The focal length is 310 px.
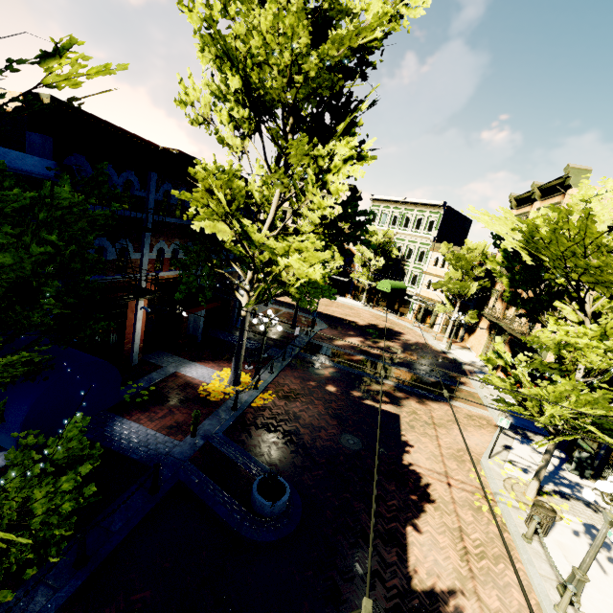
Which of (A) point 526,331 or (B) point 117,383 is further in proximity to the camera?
(A) point 526,331

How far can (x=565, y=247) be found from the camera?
26.4 feet

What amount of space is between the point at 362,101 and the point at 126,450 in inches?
528

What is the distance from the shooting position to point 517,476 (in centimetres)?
1227

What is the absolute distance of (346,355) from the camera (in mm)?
21594

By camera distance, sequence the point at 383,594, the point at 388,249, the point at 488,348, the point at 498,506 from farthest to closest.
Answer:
the point at 388,249, the point at 488,348, the point at 498,506, the point at 383,594

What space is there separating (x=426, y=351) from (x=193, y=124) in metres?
24.0

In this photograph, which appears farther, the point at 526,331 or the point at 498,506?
the point at 526,331

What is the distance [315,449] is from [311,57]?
12735 mm

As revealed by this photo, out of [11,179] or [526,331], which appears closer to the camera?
[11,179]

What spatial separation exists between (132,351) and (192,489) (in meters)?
7.73

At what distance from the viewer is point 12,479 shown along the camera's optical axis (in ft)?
12.6

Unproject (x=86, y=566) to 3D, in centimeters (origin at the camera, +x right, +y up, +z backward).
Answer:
(-447, -529, -624)

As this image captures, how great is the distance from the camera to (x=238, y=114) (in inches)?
378

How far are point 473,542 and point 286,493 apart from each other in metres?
5.79

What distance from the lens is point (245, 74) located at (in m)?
8.90

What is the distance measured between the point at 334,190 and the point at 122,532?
10.4 meters

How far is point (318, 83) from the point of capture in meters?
9.51

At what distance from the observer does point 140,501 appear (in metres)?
7.83

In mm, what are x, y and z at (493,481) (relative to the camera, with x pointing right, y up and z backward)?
(7145, -6670, -11695)

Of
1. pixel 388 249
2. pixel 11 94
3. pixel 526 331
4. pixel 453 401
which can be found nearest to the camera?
pixel 11 94

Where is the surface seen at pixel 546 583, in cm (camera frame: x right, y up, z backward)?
(636, -735, -812)

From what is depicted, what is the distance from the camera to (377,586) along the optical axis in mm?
7258
